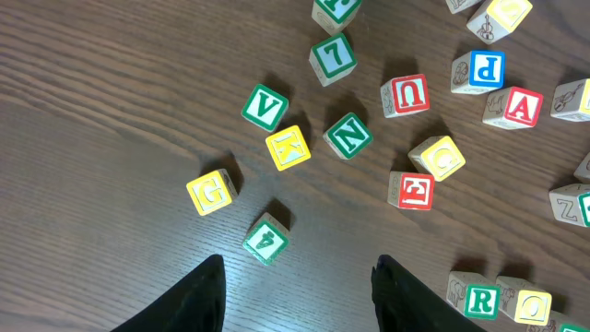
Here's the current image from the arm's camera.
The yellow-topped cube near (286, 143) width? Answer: about 3.1 cm
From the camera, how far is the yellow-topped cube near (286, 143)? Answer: about 24.9 cm
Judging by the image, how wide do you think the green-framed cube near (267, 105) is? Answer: about 3.0 cm
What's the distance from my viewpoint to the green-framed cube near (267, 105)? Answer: about 24.8 cm
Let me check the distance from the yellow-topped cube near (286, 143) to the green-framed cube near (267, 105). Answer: about 3.5 cm
